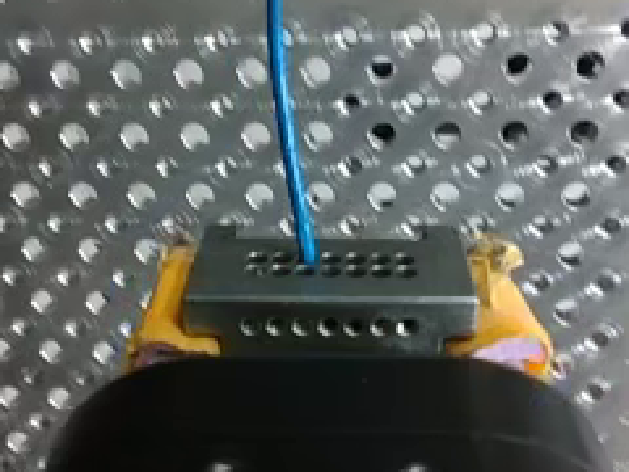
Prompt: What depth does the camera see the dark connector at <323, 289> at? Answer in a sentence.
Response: The camera sees the dark connector at <323, 289> at a depth of 11.7 centimeters.

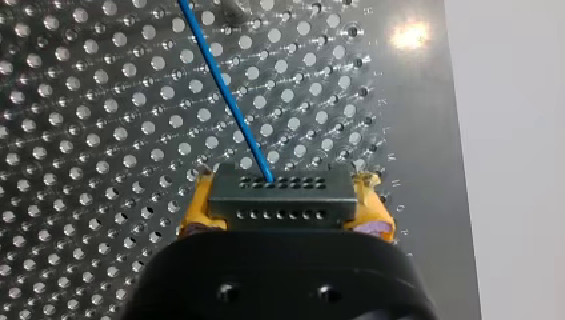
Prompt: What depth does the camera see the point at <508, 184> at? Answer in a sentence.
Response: The camera sees the point at <508, 184> at a depth of 30.6 centimeters.

